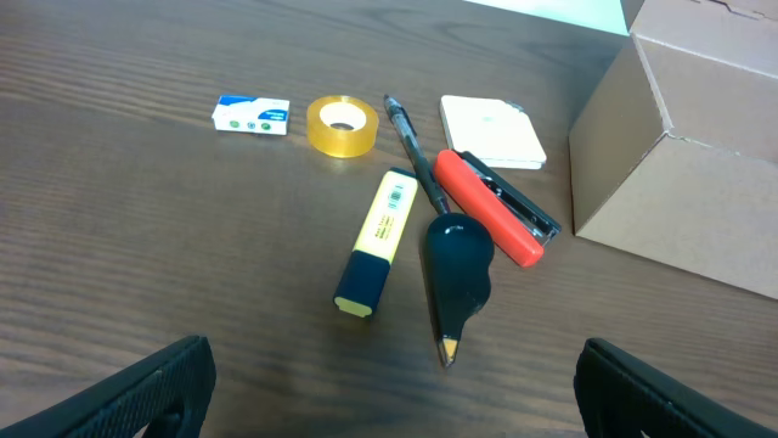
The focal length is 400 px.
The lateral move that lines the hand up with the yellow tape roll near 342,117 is 3.9 centimetres to the left.
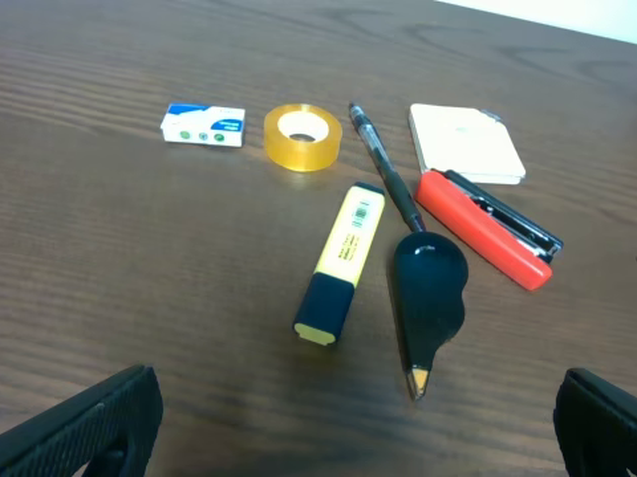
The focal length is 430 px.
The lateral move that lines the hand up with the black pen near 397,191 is 2.9 centimetres to the right.
